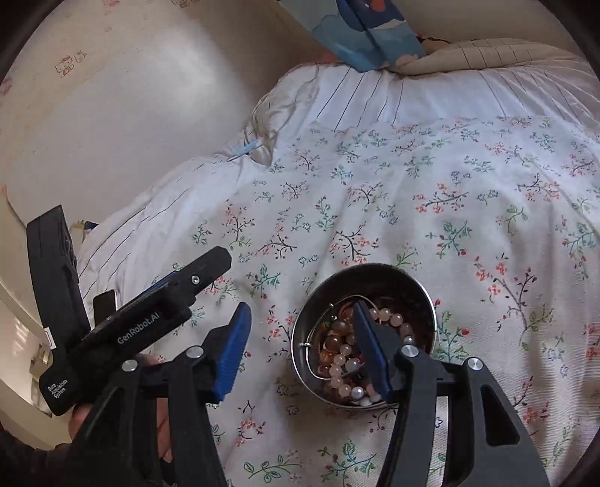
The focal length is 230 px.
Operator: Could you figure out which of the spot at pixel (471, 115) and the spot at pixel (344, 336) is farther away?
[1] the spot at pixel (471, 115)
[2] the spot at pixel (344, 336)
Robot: [1] the spot at pixel (471, 115)
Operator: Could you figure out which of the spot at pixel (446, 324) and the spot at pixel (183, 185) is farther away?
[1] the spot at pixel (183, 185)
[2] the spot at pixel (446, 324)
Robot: [1] the spot at pixel (183, 185)
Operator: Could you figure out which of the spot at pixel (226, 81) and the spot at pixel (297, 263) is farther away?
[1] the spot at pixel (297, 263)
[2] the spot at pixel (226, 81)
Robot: [2] the spot at pixel (226, 81)
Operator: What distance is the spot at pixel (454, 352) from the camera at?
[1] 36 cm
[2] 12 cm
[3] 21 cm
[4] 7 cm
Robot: [2] 12 cm
